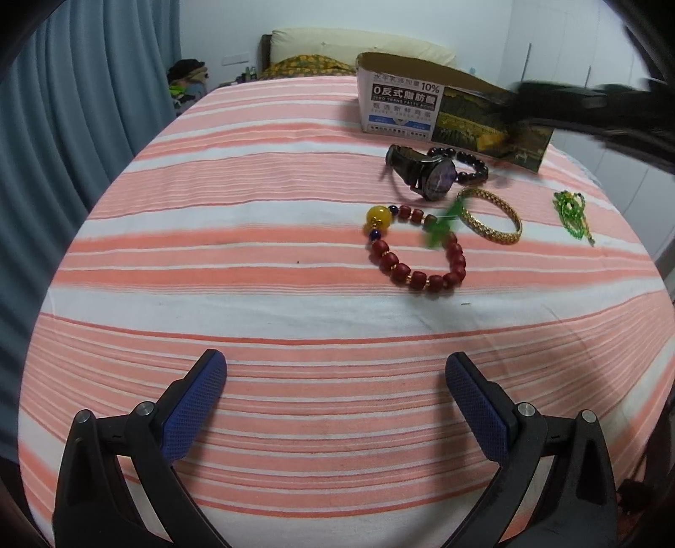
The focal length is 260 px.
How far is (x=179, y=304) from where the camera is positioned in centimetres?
12.7

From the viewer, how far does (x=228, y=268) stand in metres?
0.144

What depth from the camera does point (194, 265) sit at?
0.473 feet

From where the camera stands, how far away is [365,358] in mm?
117

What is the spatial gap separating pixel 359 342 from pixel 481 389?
0.062 meters

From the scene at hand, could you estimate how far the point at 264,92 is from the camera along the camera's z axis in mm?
424

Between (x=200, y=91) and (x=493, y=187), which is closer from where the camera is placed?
(x=493, y=187)

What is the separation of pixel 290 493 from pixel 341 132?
1.078 feet

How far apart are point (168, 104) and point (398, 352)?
79.84 inches

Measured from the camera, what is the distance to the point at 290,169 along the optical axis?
0.214 metres

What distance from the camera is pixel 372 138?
27.0 cm

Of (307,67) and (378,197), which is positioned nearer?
(378,197)

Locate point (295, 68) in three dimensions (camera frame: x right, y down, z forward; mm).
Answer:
(-302, -1595, 1474)

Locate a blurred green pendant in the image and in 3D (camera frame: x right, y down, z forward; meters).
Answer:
[443,223], at (0.080, -0.041, 0.178)

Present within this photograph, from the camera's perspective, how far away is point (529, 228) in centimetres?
19.3

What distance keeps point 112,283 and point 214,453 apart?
0.132 m

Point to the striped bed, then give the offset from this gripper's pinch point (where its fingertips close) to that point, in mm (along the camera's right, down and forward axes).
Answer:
(253,236), offset (-53, -62, 31)

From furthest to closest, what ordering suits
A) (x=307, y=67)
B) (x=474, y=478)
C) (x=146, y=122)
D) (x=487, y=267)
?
1. (x=307, y=67)
2. (x=146, y=122)
3. (x=487, y=267)
4. (x=474, y=478)

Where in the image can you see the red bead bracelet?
(417, 253)

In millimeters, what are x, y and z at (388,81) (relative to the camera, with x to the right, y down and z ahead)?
(60, -221, 226)
